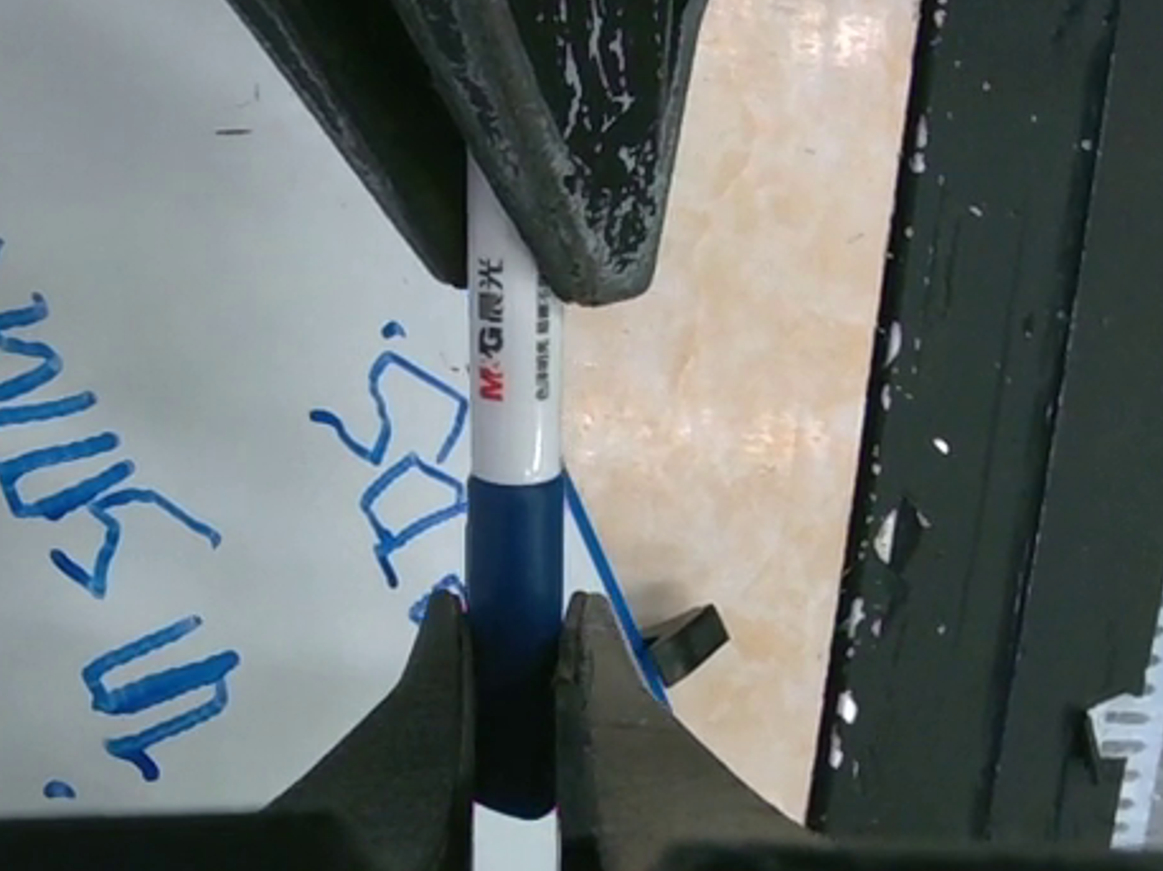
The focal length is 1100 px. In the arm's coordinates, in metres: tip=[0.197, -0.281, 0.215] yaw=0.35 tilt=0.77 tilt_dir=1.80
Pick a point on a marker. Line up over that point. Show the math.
Marker: pixel (514, 491)
Where the gripper would land: (468, 498)
Error right in the picture ≈ -0.004 m
Error up in the picture ≈ 0.021 m
Picture right, in the arm's axes = (cos(yaw), sin(yaw)) = (cos(0.35), sin(0.35)) = (0.939, 0.343)
Picture up, in the arm's axes = (-sin(yaw), cos(yaw)) = (-0.343, 0.939)
Move = error right * picture right + error up * picture up = -0.004 * (0.939, 0.343) + 0.021 * (-0.343, 0.939) = (-0.011, 0.018) m
Goal = tip + move = (0.197, -0.281) + (-0.011, 0.018) = (0.186, -0.263) m
Distance to move = sqrt((-0.011)^2 + 0.018^2) = 0.021 m
Lined up before moving (within 0.02 m)? 0.021 >= 0.02, so no
